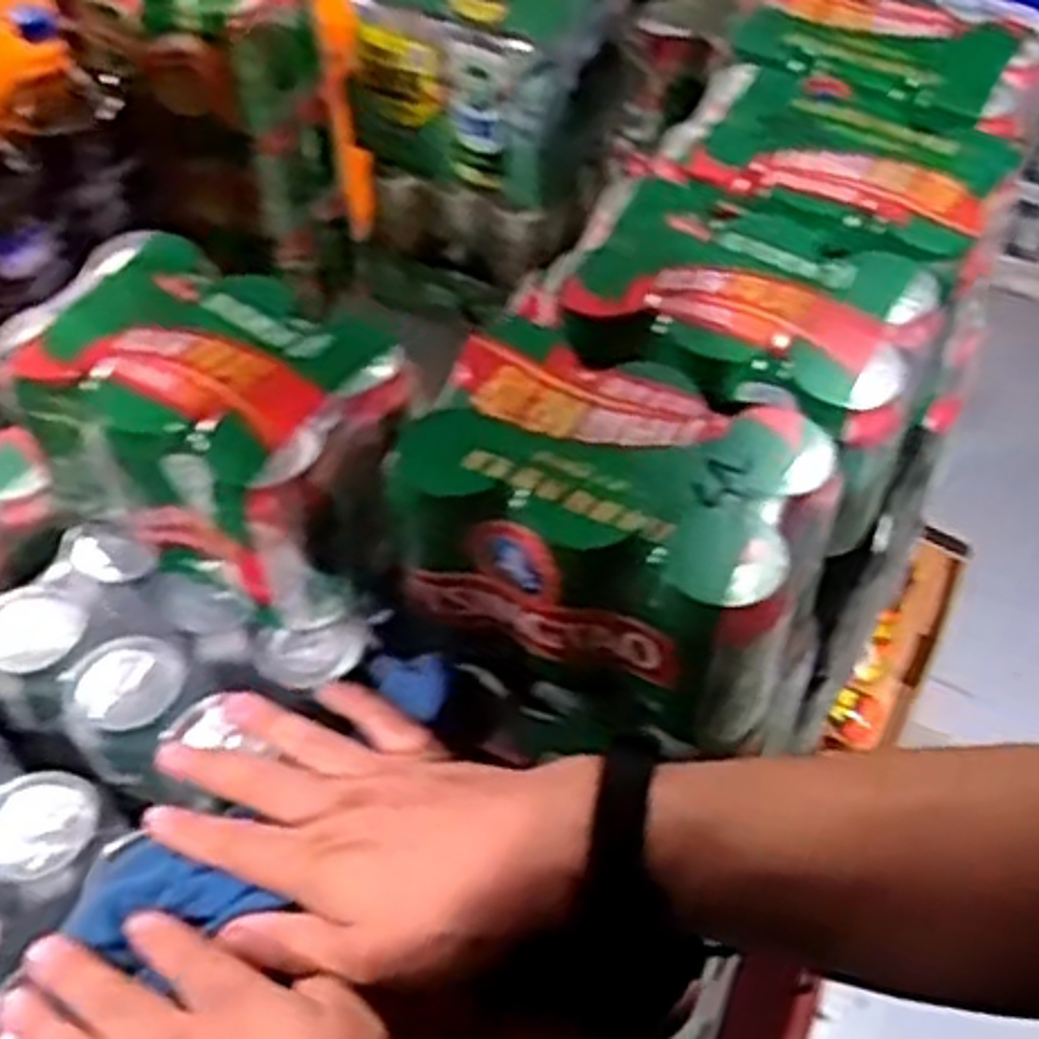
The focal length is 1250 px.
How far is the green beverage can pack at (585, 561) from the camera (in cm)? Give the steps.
Endpoints: (384, 482), (813, 615)
Real size ≈ 21.5 cm
Size in the image = sqrt((813 - 384)^2 + (615 - 482)^2) = 449 px
Distance = focal length * real size / size in the image = 1250 * 21.5 / 449 = 59.9 cm
